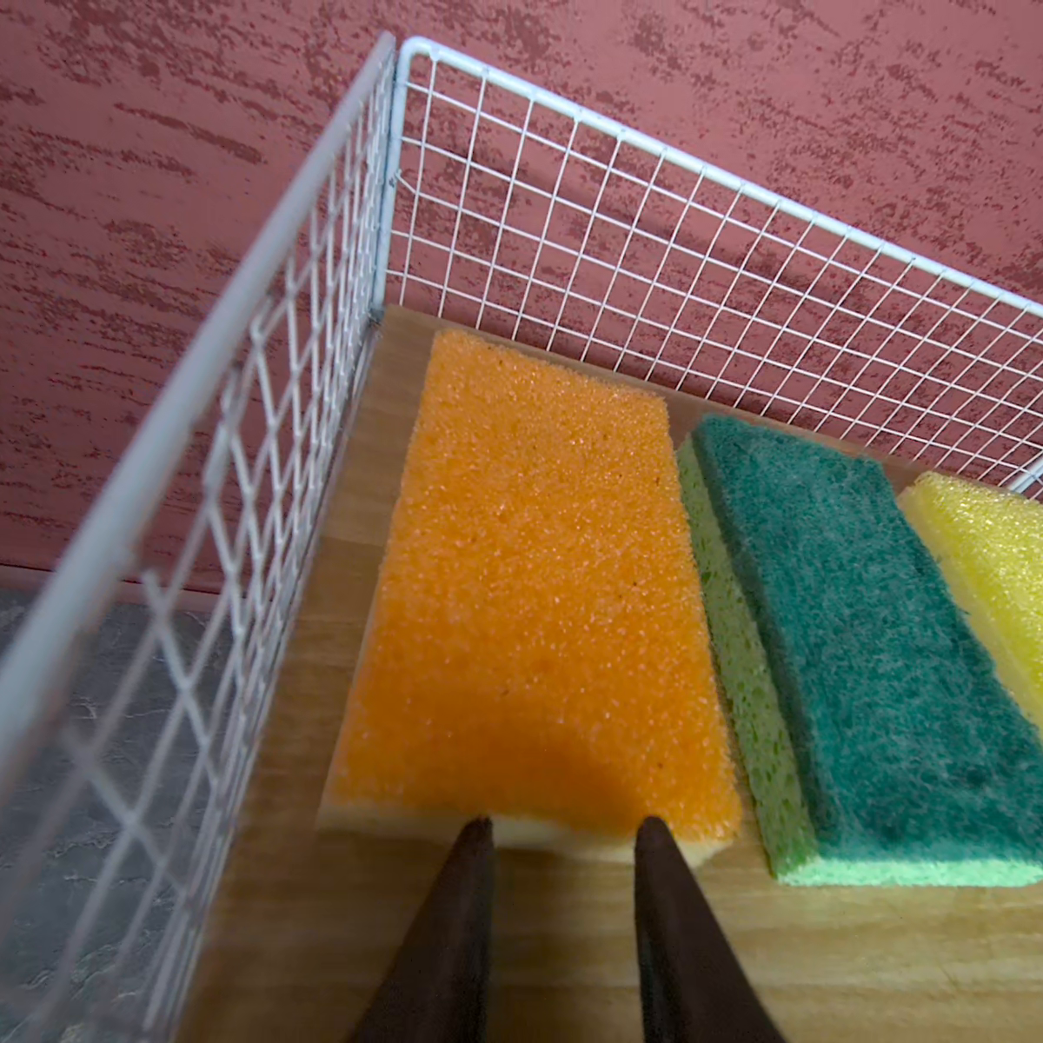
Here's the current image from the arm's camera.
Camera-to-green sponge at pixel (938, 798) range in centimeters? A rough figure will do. Approximately 12 cm.
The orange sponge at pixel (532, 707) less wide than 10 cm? yep
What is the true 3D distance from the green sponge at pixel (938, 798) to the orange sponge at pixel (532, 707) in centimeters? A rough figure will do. I'd say 8 cm.
